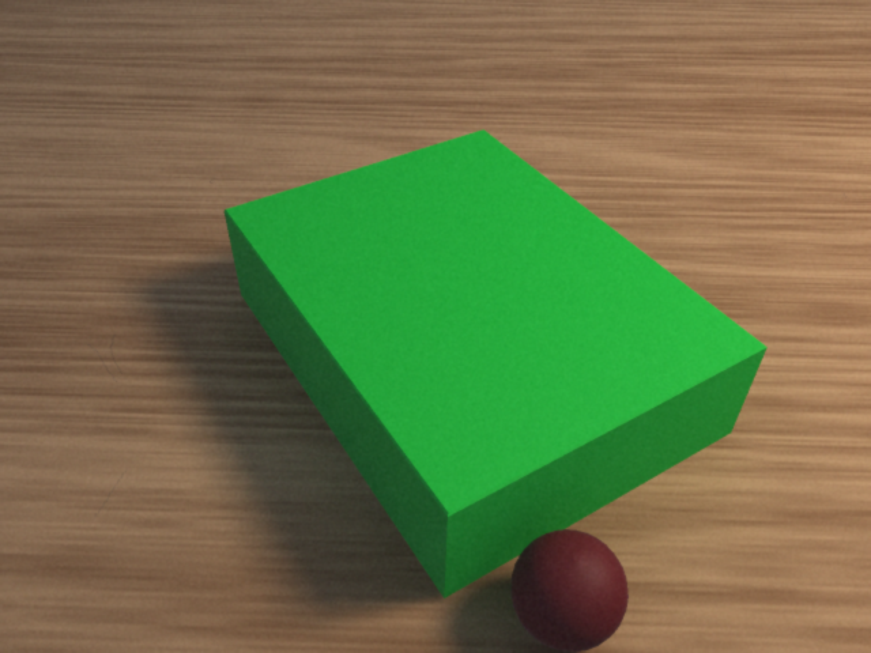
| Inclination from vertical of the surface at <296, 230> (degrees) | 90 |
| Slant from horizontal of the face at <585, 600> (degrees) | 38 |
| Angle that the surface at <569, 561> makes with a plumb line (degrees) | 83 |
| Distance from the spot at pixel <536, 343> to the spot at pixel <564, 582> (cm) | 9 |
